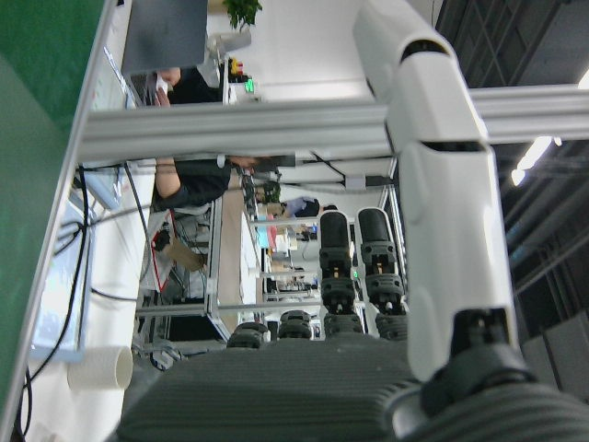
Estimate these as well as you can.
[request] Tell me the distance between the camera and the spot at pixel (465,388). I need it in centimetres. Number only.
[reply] 7.0
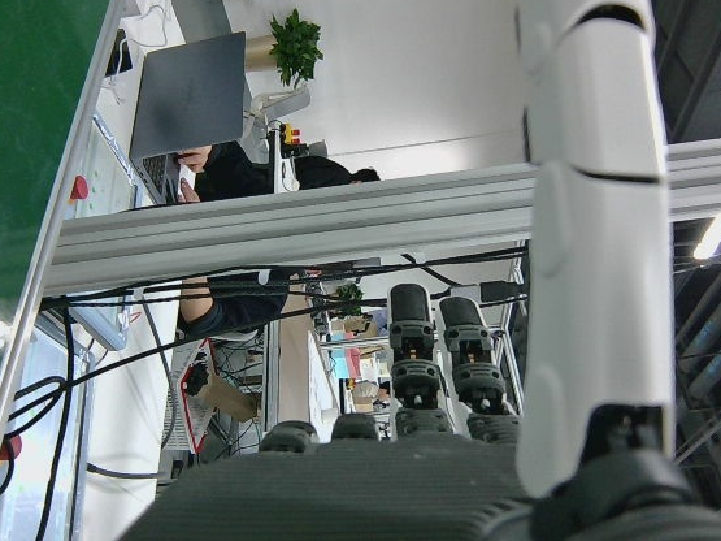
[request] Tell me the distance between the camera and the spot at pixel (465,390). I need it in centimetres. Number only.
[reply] 21.2
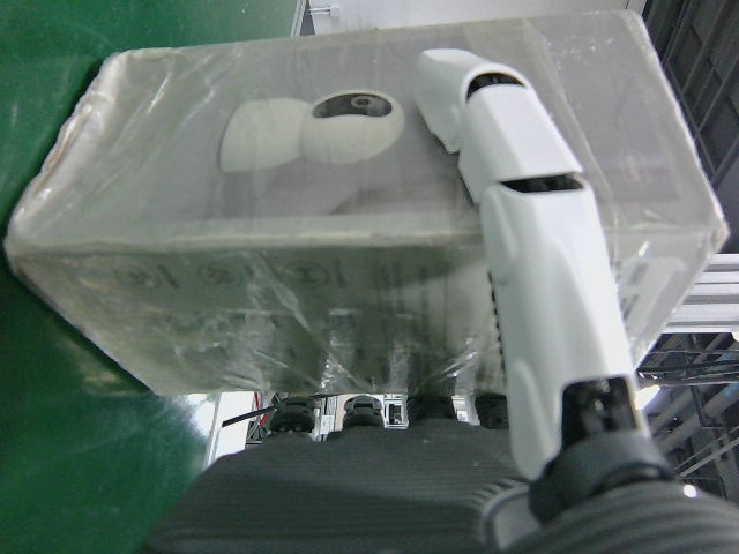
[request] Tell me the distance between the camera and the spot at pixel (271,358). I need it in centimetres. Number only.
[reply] 16.4
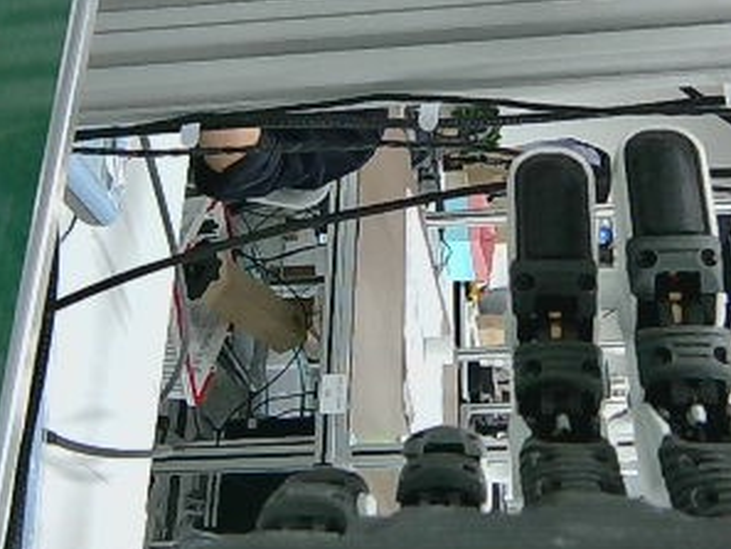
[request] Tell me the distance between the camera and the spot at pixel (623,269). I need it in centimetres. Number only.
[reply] 22.3
